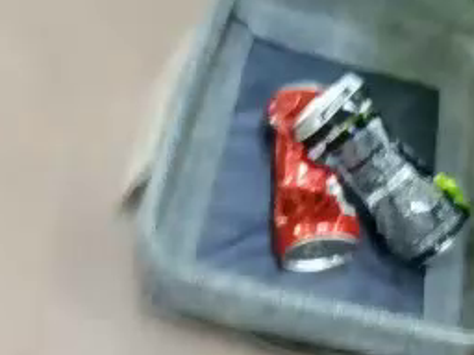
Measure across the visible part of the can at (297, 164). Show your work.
Actual size ≈ 13.3 cm
Edge pixels: (279, 89), (324, 269)
Size in pixels = √((324 − 279)² + (269 − 89)²) = 186 px
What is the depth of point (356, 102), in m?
0.428
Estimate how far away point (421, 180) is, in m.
0.444
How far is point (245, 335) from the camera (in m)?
0.428
